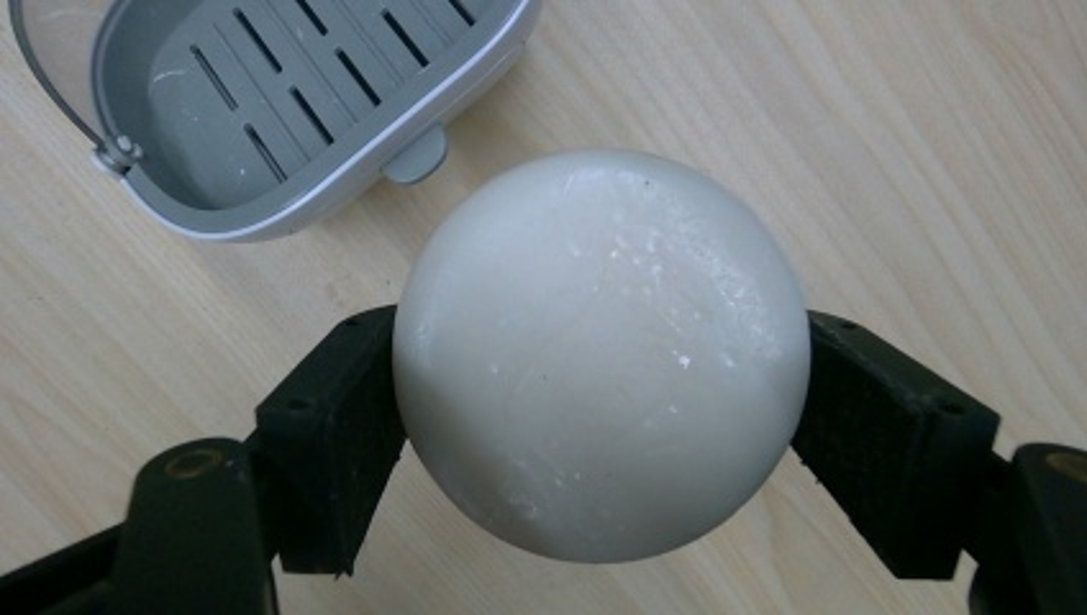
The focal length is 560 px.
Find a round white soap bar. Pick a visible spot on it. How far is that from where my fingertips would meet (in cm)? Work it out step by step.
Where the fingertips would meet: at (586, 339), depth ≈ 11.2 cm
Round white soap bar: at (601, 349), depth ≈ 7.1 cm
Ahead = object depth - fingertip depth = 7.1 - 11.2 = -4.1 cm
Right of the fingertips ≈ -0.1 cm
Down from the fingertips ≈ -0.1 cm
Distance = √(ahead² + right² + down²) = √((-4.1)² + (-0.1)² + (-0.1)²) = 4.1 cm
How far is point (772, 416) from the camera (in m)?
0.074
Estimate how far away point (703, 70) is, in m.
0.191
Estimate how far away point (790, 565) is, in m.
0.222
